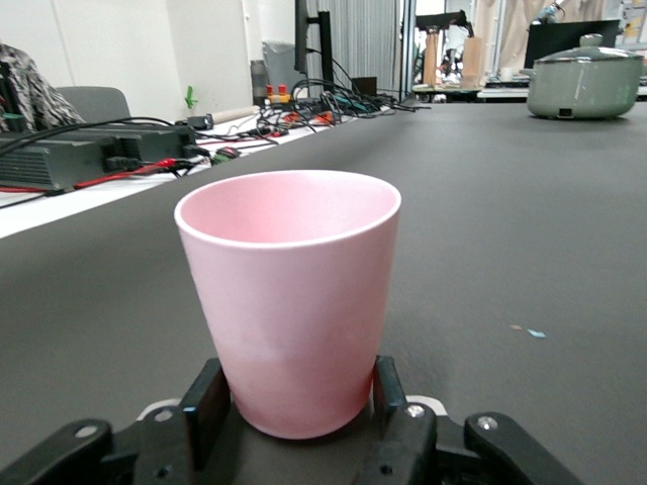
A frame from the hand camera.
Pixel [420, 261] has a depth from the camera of 27 cm.
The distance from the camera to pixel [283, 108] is 132 cm.
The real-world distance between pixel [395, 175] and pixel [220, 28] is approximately 250 cm.
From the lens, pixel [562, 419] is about 15 cm away.
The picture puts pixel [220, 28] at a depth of 249 cm.
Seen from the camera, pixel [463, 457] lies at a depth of 10 cm.
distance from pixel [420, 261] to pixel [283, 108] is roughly 117 cm
